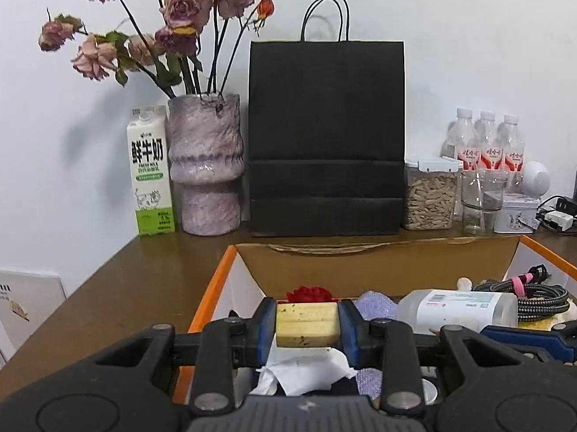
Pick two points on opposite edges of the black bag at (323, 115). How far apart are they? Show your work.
Real size ~ 25.3 cm
Opposite edges: (248, 115), (404, 115)
Size in pixels = 404 - 248 = 156 px
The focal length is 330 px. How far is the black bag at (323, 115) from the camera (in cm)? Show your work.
Distance = focal length * real size / size in pixels = 330 * 25.3 / 156 = 53.5 cm
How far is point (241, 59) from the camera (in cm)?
56.9
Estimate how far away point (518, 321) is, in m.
0.199
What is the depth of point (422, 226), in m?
0.574
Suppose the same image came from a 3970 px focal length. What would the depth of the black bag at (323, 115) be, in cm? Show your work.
Distance = focal length * real size / size in pixels = 3970 * 25.3 / 156 = 643.9 cm
